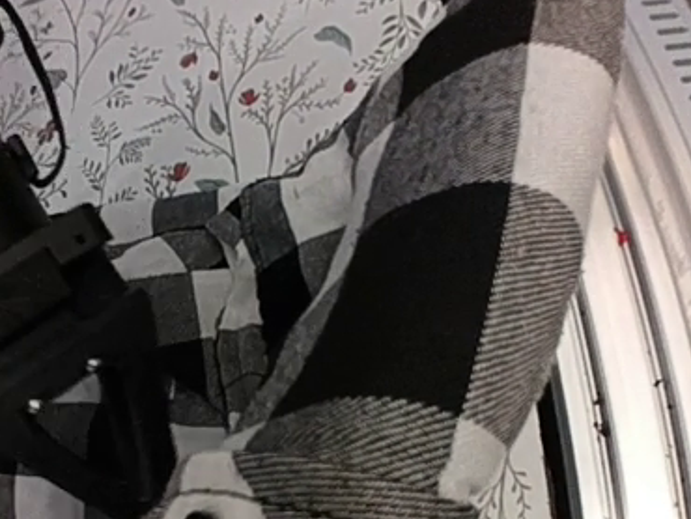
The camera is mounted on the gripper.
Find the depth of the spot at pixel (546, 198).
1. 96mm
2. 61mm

1

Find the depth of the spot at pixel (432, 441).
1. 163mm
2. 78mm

2

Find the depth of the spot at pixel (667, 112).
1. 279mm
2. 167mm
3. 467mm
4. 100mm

1

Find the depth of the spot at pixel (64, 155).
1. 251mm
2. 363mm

2

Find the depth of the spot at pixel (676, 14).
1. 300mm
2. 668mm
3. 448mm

1

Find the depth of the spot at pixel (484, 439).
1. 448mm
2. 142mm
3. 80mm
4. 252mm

3

